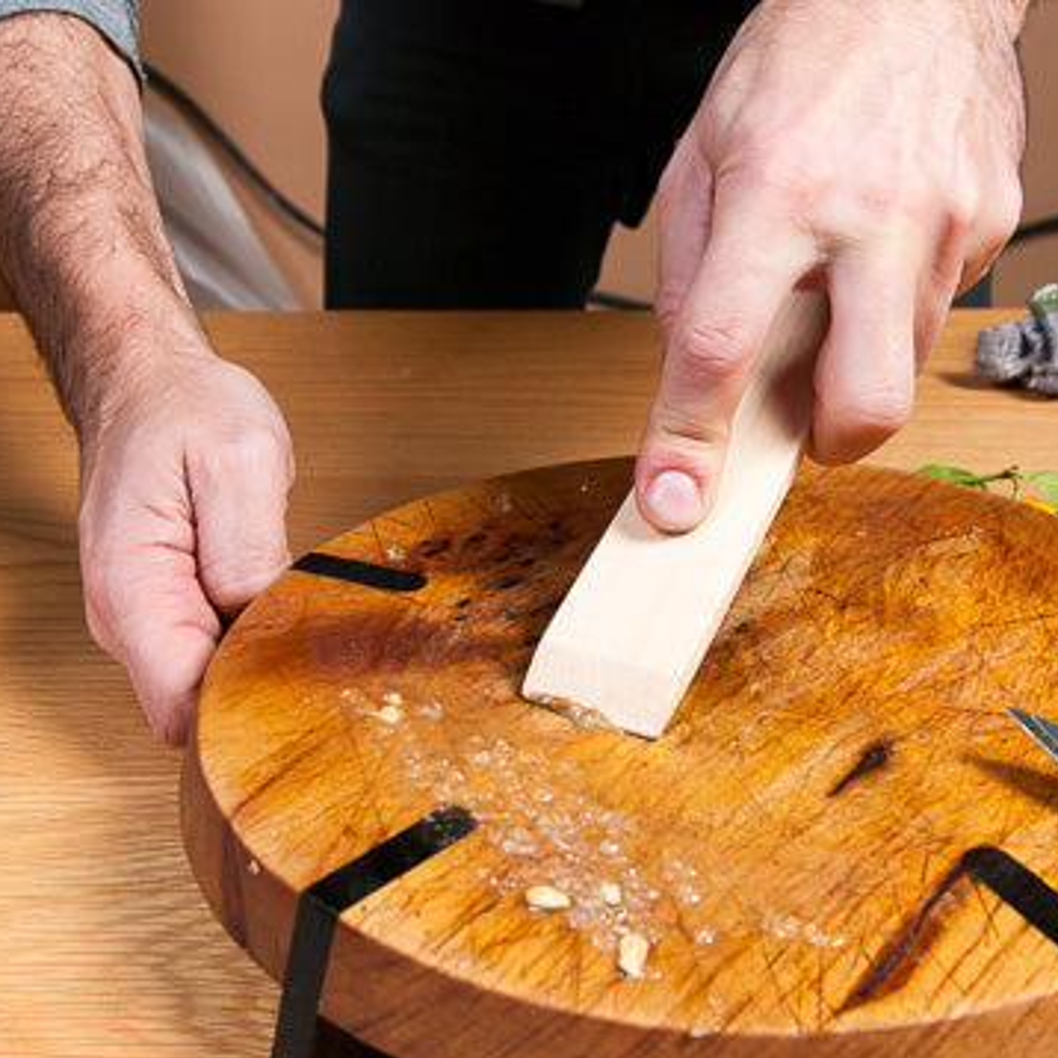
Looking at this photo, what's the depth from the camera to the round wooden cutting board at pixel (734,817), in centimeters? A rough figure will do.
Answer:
around 49 centimeters
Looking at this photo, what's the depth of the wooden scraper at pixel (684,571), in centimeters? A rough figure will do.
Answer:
around 55 centimeters
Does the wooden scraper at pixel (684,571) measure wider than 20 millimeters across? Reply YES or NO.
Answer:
YES
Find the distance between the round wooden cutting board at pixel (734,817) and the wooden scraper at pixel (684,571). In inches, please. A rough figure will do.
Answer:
around 3 inches
